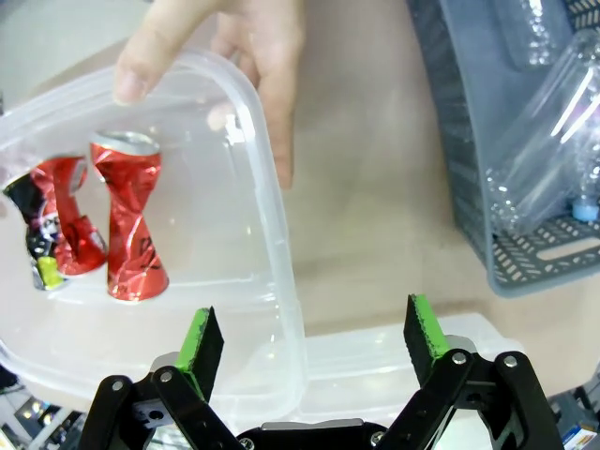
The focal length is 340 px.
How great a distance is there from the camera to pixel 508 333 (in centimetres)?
37.0

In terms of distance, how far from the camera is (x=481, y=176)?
209 millimetres

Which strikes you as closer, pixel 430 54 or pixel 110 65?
pixel 430 54

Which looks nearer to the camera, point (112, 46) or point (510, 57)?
point (510, 57)

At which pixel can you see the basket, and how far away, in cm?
(459,141), 24.6 cm

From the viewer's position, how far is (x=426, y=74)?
297 mm

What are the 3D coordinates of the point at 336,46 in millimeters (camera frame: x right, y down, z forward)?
(35, -183, 301)

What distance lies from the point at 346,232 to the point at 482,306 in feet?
0.63

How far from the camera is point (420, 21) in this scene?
25.7cm

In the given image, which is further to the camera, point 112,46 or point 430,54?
point 112,46

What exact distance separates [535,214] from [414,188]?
145 mm

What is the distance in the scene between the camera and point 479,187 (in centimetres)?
21.7

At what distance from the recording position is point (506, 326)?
368 millimetres

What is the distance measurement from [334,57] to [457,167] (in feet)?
0.52

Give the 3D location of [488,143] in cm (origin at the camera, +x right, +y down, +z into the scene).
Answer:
(19.3, -9.0, 30.4)

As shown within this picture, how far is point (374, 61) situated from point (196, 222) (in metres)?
0.25

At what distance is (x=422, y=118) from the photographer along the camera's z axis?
31.1cm

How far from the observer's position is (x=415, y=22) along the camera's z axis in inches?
10.81
